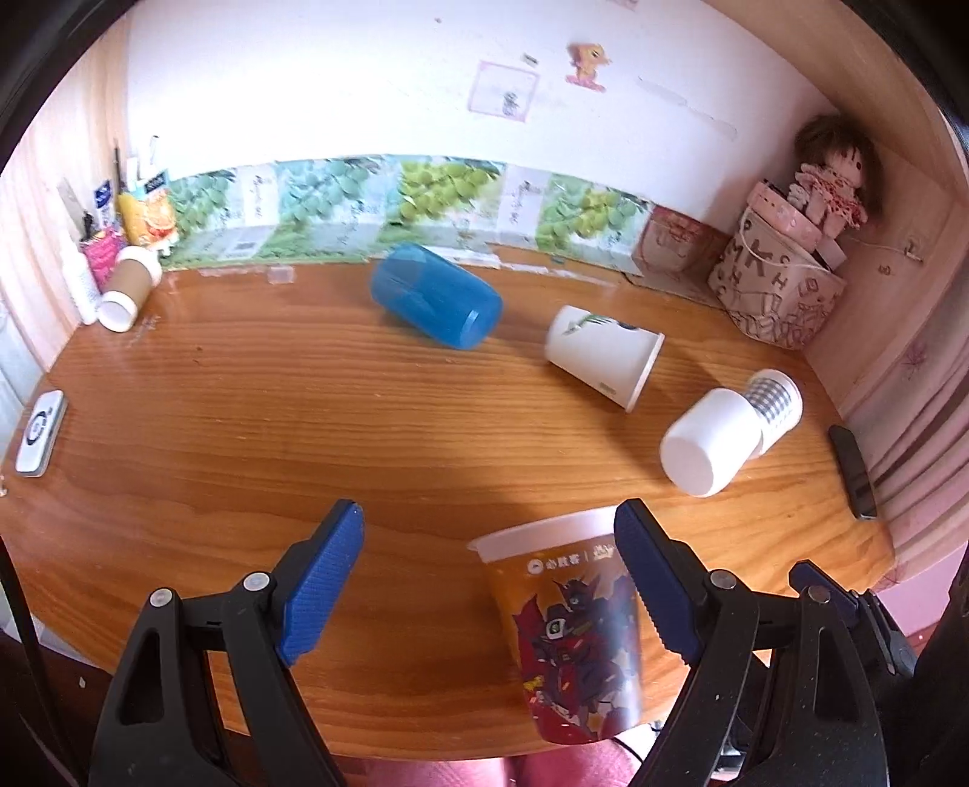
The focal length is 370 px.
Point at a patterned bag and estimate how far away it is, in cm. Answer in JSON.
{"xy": [782, 297], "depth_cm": 39.5}
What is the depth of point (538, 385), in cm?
31.3
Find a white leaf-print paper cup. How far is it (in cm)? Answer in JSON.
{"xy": [600, 358], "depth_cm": 27.0}
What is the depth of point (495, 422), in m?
0.280
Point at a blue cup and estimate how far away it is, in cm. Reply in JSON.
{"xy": [436, 303], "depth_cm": 29.0}
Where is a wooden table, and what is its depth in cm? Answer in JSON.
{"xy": [243, 436], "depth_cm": 23.1}
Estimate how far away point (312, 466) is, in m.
0.231
